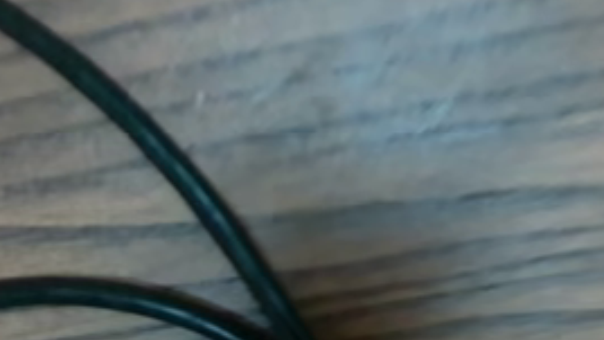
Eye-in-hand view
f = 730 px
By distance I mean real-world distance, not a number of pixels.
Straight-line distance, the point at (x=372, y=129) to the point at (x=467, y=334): four centimetres.
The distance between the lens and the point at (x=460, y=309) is twelve centimetres.
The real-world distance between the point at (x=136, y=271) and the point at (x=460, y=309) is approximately six centimetres.
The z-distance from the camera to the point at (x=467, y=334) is twelve centimetres.
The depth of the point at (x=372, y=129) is thirteen centimetres.
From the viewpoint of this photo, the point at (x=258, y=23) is thirteen centimetres away.
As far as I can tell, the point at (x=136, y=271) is thirteen centimetres from the camera.
